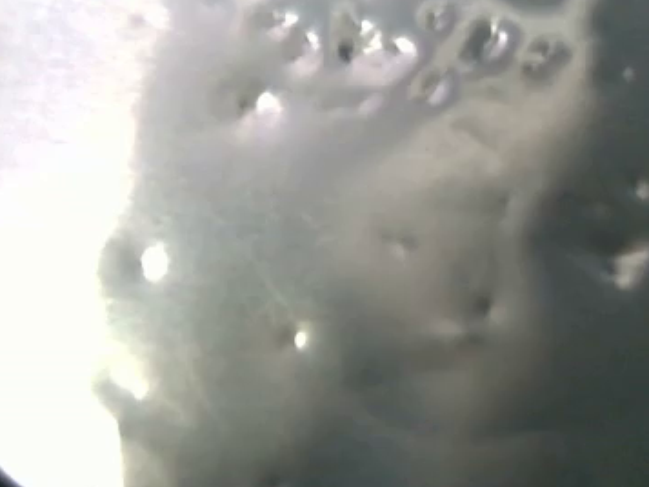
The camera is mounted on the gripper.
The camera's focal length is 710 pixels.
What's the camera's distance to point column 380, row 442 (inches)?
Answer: 1.6
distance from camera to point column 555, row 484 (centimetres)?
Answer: 3.1
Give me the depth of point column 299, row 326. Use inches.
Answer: 1.6
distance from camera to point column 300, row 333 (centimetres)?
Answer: 4.2
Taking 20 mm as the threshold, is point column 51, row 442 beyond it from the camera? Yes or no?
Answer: Yes
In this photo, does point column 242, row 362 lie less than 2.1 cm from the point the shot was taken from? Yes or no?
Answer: No
